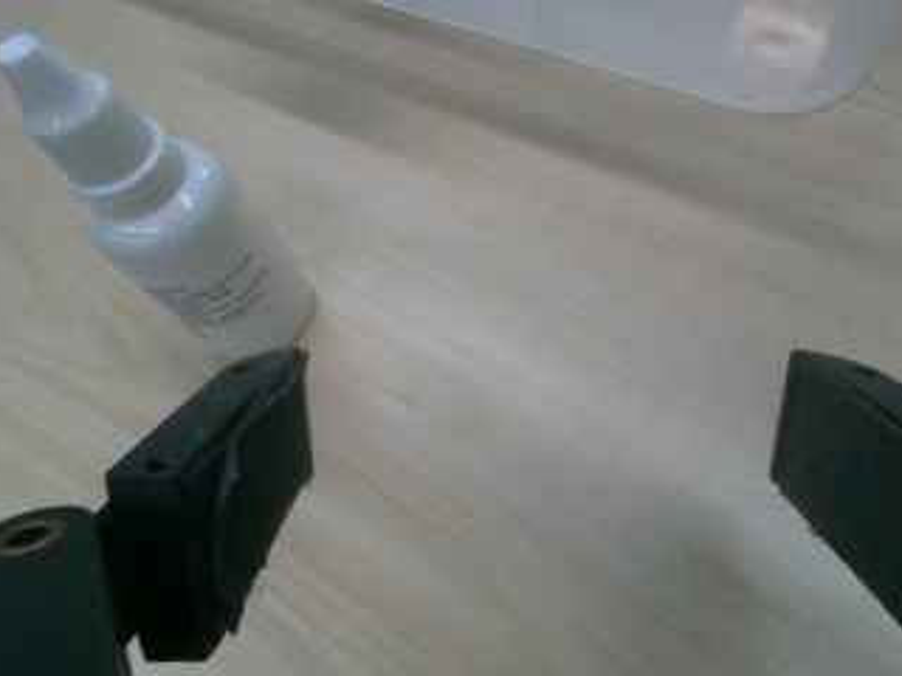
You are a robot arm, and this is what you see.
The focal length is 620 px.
What's the range from the camera to the white bottle at (178, 229)? [inches] Roughly is fine.
5 inches

How wide is the white bottle at (178, 229) where the fingers would close on it? [inches] Roughly is fine.
1 inch

Let me know the length of the white bottle at (178, 229). [inches] Roughly is fine.
3 inches

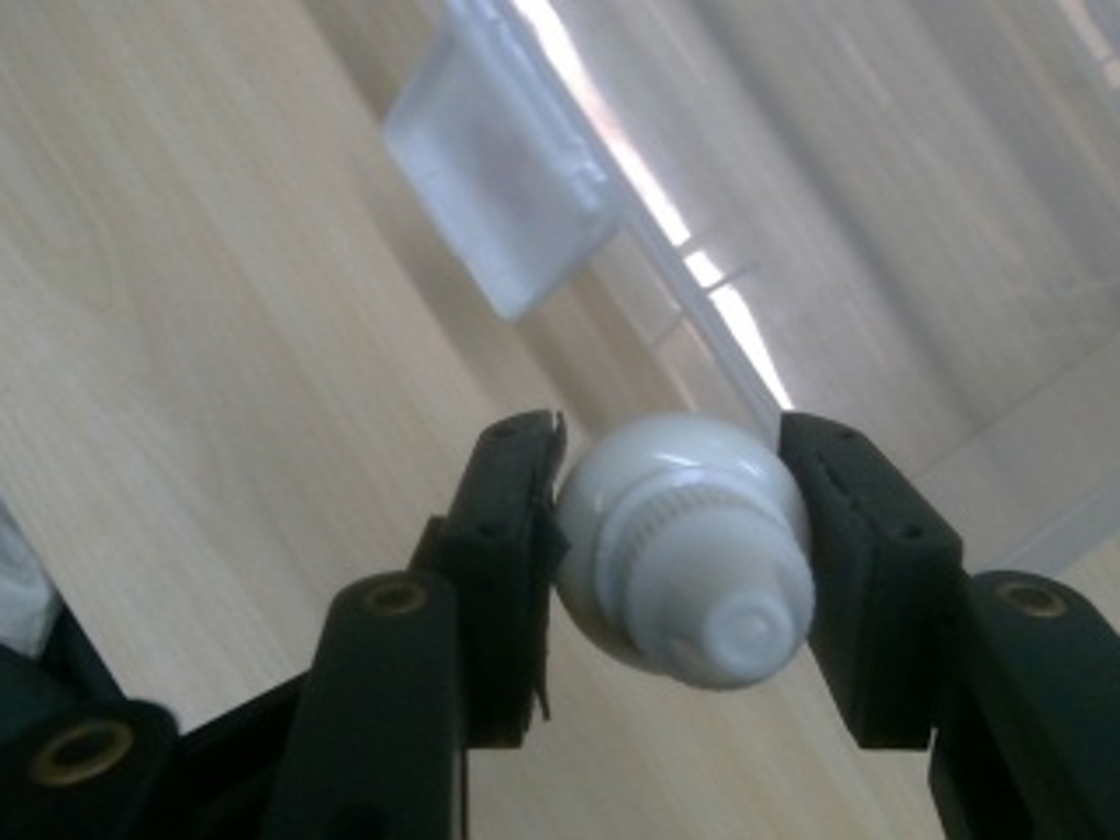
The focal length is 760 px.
What's the range from the camera to the small white bottle at (684, 575)? [inches] Roughly is fine.
3 inches

How wide is the small white bottle at (684, 575) where the fingers would close on it? [inches] Roughly is fine.
1 inch

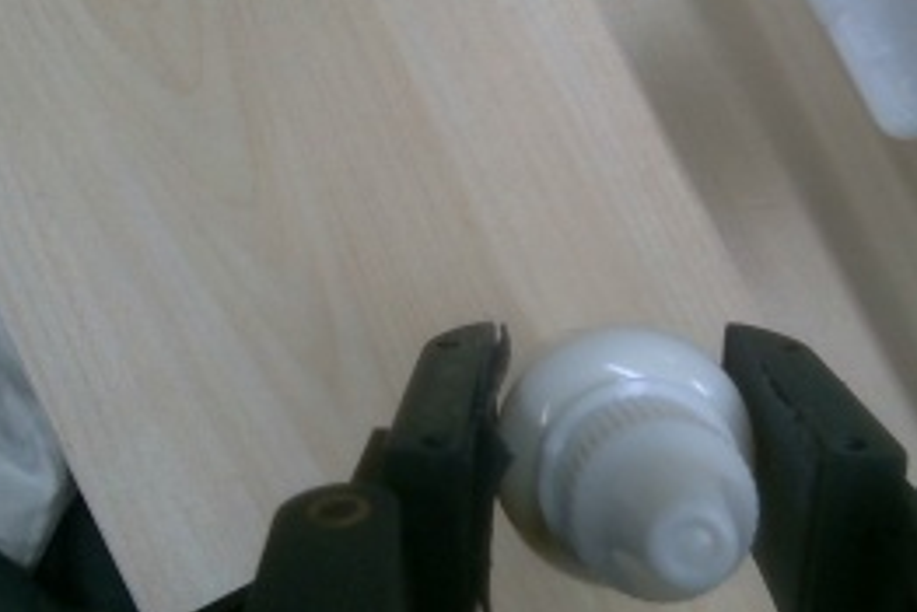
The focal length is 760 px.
What's the range from the camera to the small white bottle at (628, 484)? [inches] Roughly is fine.
3 inches

